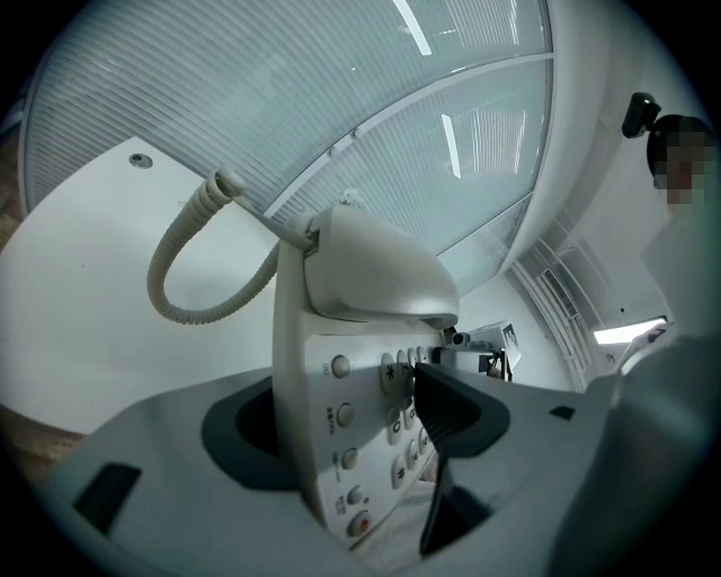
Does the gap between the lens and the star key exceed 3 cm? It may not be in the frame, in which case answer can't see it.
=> Yes
